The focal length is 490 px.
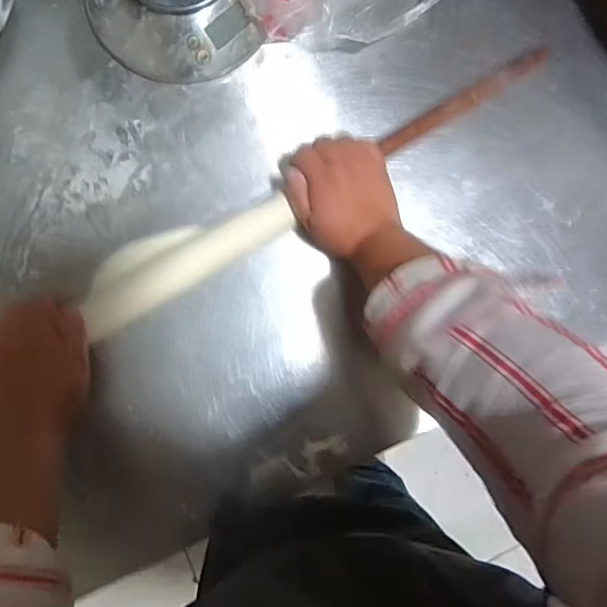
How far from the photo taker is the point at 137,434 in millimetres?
462

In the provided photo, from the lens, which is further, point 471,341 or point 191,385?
point 191,385

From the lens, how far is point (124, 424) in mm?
458

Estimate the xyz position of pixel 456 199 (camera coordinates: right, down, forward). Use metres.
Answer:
(0.157, -0.109, 0.508)

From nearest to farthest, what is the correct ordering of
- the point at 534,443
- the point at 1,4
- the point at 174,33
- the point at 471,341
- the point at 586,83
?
1. the point at 534,443
2. the point at 471,341
3. the point at 1,4
4. the point at 174,33
5. the point at 586,83

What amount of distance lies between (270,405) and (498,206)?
1.001 feet

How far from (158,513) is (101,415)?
10.4cm

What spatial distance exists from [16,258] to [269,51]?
32.9 cm

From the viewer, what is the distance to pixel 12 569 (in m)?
0.312

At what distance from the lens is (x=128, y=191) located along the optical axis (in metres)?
0.464

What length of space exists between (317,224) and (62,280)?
0.252 m

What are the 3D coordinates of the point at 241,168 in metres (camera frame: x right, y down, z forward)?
(-0.063, -0.136, 0.473)

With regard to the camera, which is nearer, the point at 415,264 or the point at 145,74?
the point at 415,264

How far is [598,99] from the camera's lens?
0.518 m

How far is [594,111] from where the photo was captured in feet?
1.696

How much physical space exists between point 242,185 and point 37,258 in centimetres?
21.3

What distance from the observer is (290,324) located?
0.480 metres

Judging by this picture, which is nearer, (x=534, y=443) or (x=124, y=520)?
(x=534, y=443)

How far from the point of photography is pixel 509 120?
50.2cm

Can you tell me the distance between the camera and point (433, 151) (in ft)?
1.655

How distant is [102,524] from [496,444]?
35.8 cm

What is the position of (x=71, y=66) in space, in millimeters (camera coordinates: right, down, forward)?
(-237, -242, 455)

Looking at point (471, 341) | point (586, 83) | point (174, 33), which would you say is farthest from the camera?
point (586, 83)
